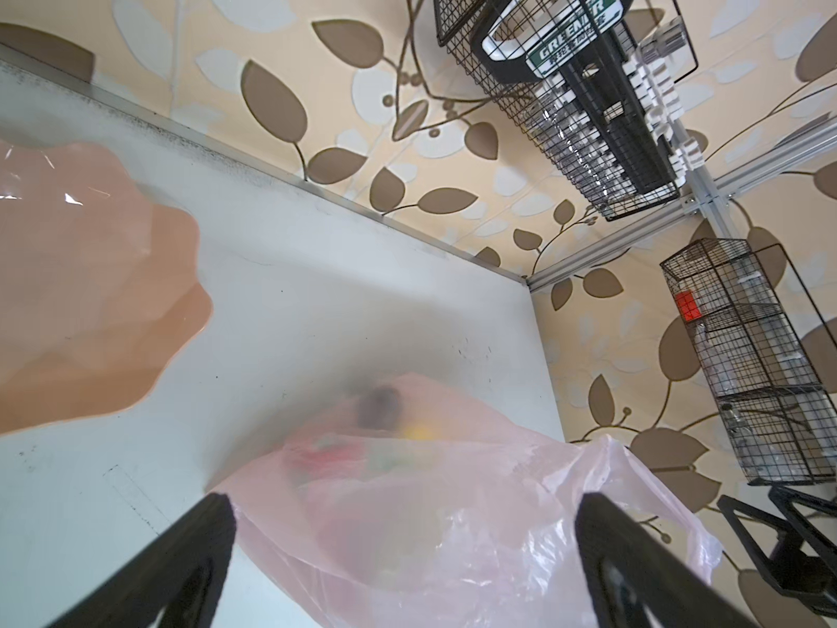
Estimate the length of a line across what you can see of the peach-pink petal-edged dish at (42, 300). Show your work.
Physical size ≈ 24.0 cm
Edges: (59, 145), (59, 421)
Size in the image = 421 − 145 = 276 px
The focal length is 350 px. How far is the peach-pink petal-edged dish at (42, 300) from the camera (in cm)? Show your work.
Distance = focal length × physical size / size in the image = 350 × 24.0 / 276 = 30.4 cm
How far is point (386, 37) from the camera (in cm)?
41.7
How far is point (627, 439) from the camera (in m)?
0.773
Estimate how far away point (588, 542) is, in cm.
8.8
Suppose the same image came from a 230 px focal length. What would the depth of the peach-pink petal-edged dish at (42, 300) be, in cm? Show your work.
Distance = focal length × physical size / size in the image = 230 × 24.0 / 276 = 20.0 cm
